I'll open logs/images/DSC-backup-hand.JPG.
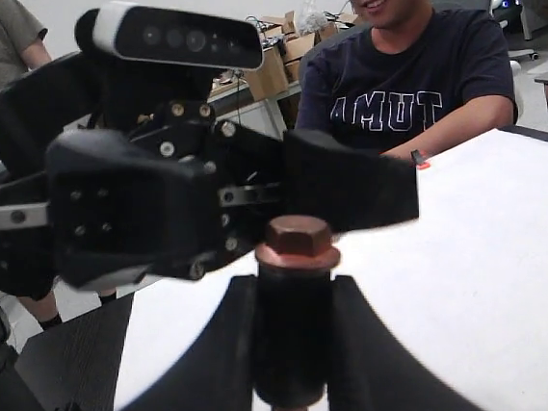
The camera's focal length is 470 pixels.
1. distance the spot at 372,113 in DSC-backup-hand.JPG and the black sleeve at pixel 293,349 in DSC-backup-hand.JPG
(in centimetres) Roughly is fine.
94 centimeters
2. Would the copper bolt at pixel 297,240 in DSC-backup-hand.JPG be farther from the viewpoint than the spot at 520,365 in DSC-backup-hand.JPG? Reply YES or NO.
NO
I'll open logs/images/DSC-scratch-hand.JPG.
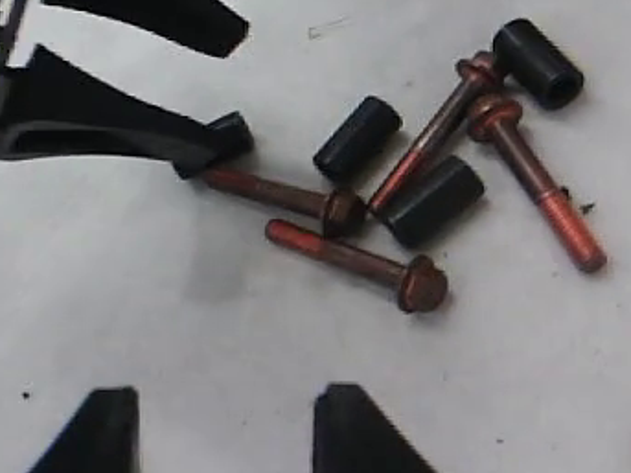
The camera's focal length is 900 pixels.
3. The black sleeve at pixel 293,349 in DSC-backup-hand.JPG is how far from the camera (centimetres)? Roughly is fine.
11 centimeters
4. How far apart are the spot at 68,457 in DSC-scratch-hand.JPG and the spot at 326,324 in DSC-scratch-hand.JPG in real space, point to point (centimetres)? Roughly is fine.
24 centimeters
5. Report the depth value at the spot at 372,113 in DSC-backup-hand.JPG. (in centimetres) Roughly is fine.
100 centimeters
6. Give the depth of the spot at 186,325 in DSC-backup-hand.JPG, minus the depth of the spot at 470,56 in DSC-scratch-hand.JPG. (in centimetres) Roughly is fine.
18 centimeters
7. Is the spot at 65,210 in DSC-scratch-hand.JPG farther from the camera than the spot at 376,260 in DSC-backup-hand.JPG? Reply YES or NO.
NO
